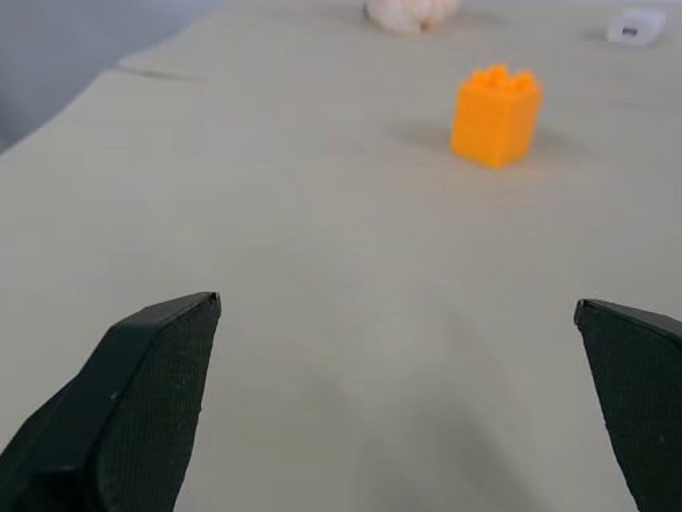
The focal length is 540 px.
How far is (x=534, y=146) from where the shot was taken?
0.270 meters

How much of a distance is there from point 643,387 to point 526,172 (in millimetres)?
185

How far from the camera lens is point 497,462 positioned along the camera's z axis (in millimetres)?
114

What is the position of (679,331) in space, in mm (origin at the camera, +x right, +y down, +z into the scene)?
(49, 11, 74)

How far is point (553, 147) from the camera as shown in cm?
27.0

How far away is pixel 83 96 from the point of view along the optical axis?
14.14 inches

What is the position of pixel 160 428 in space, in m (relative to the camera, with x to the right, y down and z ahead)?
(-0.025, 0.024, 0.073)

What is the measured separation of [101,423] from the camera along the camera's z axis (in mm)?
61

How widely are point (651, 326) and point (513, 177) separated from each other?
0.572 feet

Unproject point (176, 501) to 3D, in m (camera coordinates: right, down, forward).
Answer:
(-0.025, 0.038, 0.080)

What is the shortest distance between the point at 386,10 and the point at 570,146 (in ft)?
1.009

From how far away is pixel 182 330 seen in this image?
0.275 feet

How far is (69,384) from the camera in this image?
0.068 metres

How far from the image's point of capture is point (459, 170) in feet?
0.825

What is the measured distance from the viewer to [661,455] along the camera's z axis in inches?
2.87

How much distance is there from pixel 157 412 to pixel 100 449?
0.044 ft
